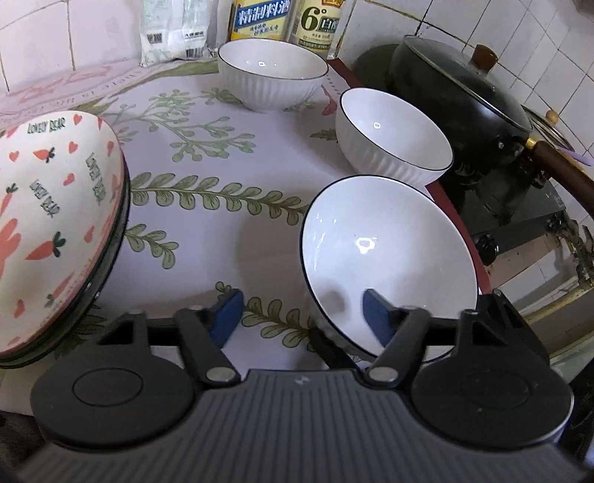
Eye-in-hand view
1. The point at x=111, y=279 is how far from the camera? [inches] Just the number.
6.1
2. Which is at less depth: the point at x=369, y=140 or the point at x=114, y=116?
point at x=369, y=140
3. From this vantage point, how far off is the point at x=101, y=227? [inches] Just the number.
5.2
4. What's the distance to the point at x=330, y=144 from the camera position? [inches] Just the number.
11.2
